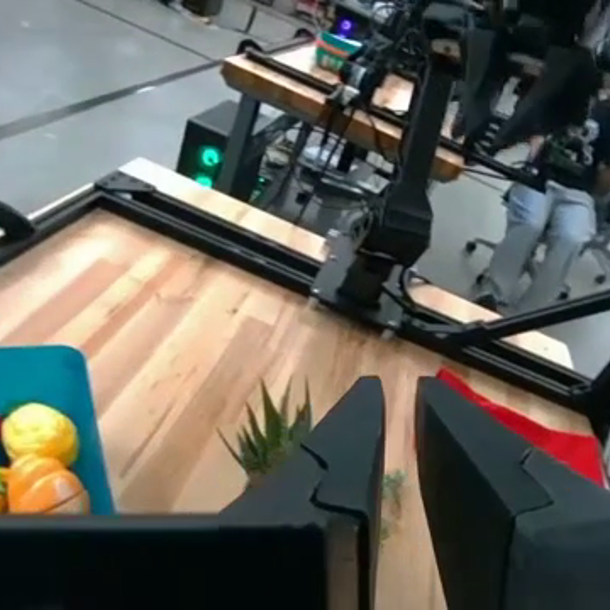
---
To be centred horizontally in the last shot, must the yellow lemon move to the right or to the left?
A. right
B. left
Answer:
A
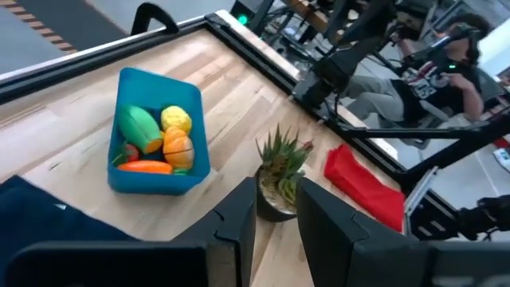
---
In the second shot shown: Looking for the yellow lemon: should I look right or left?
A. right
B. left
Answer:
B
